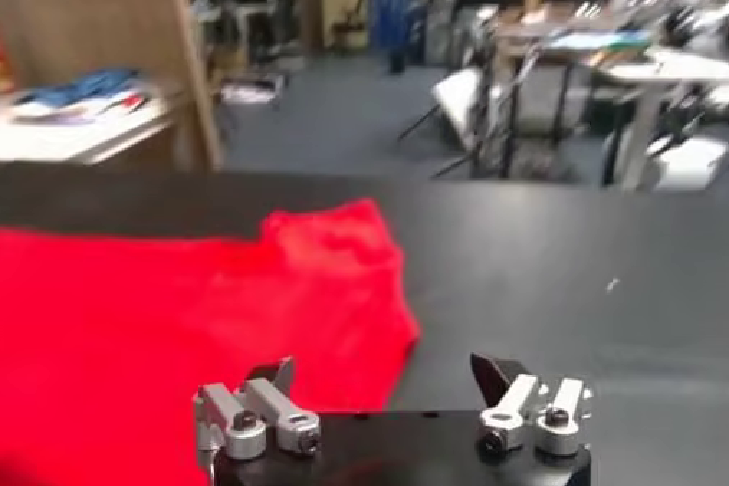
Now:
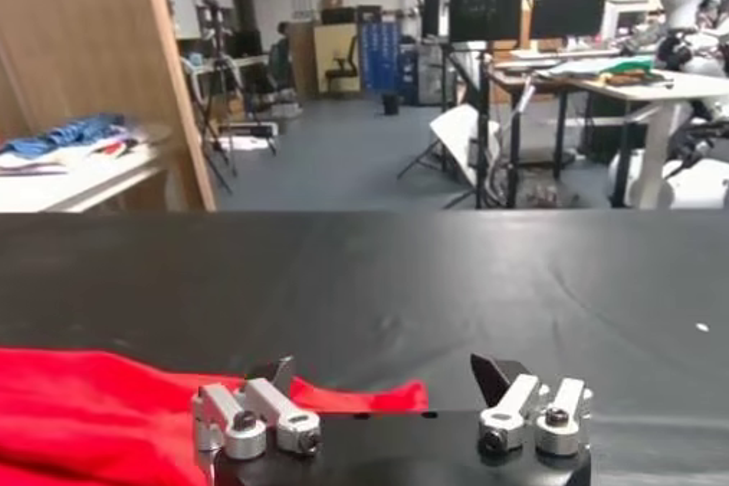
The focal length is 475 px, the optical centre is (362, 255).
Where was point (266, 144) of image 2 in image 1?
[268, 98]
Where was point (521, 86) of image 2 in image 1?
[522, 57]
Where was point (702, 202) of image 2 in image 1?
[689, 181]
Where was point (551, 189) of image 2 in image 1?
[546, 159]
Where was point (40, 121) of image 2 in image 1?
[52, 68]
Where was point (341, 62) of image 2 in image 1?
[349, 14]
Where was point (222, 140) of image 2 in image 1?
[224, 92]
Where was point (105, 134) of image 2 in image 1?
[122, 87]
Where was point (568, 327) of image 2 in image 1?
[510, 281]
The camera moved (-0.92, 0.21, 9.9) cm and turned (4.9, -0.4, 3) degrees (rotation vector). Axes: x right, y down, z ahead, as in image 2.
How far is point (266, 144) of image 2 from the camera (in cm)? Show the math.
Same point in image 1: (268, 98)
Lens distortion: small
Without the rotation = (268, 98) rotated by (-4.9, 0.4, -3) degrees = (267, 147)
Shift in y = 147 - 144 = 3 px, too small to triangulate
Depth: about 448.1 cm
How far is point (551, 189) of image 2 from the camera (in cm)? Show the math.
Same point in image 1: (546, 159)
Lens distortion: small
Without the rotation = (546, 159) rotated by (-4.9, 0.4, -3) degrees = (543, 191)
Shift in x = 543 - 551 = -8 px, too small to triangulate
Depth: about 286.0 cm
